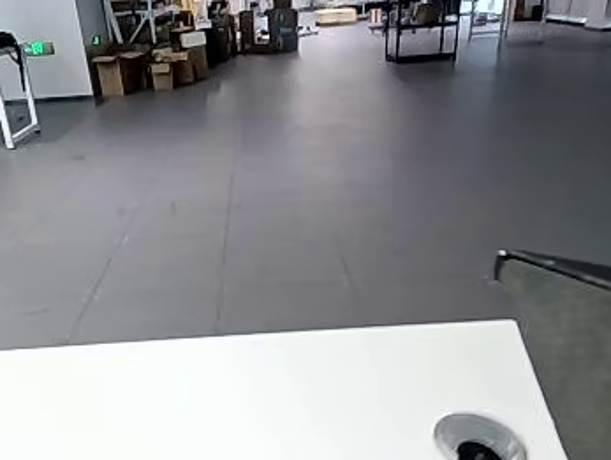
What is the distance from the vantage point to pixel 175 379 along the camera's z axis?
467 millimetres

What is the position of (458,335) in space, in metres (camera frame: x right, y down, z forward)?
(0.147, 0.102, 0.516)

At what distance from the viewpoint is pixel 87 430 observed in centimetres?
40.8

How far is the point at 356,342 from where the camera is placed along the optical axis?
50.9 cm

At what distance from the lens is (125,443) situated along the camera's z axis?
39.5 centimetres

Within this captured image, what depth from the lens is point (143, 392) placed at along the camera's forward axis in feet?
1.48

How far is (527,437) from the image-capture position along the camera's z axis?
39.3 centimetres

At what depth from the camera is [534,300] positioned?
8.4 cm

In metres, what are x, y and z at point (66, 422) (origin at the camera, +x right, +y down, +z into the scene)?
(-0.195, 0.156, 0.417)

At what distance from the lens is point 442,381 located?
0.46m

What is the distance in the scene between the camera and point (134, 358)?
49.8 centimetres
